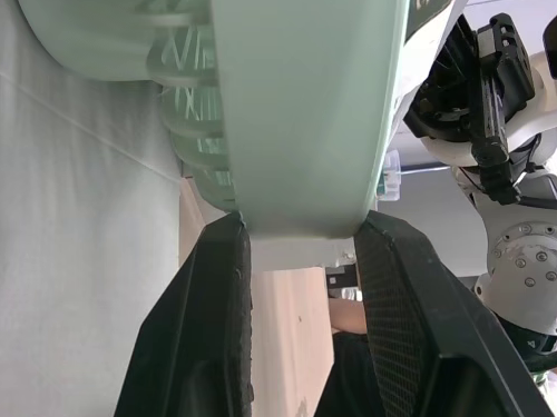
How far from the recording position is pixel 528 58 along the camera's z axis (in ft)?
0.630

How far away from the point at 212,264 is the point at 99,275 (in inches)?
2.45

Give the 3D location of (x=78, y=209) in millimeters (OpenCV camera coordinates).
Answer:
(-53, 0, 116)

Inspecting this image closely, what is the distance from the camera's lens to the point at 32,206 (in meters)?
0.101

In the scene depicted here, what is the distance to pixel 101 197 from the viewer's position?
0.413 feet

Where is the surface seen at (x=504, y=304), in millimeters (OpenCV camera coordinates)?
(129, 55, 250)

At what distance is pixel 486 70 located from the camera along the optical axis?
192mm

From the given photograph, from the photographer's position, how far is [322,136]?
69mm

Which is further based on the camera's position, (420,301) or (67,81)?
(67,81)

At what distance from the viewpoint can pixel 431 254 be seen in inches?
2.85

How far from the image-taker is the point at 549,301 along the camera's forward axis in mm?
235

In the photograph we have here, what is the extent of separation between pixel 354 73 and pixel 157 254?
0.363ft

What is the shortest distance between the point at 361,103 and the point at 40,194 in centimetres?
8.0

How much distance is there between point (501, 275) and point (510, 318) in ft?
0.081

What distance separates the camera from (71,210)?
0.114 metres

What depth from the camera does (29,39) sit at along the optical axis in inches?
4.09

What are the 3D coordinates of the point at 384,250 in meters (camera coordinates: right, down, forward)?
(0.018, 0.007, 0.075)

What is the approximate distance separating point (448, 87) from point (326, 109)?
16.6 cm

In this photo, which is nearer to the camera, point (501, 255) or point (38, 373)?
point (38, 373)

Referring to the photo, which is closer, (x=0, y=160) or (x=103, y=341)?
(x=0, y=160)

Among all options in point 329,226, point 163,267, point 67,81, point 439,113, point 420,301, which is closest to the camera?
point 420,301

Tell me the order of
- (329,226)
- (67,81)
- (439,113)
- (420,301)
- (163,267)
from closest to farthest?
(420,301) < (329,226) < (67,81) < (163,267) < (439,113)
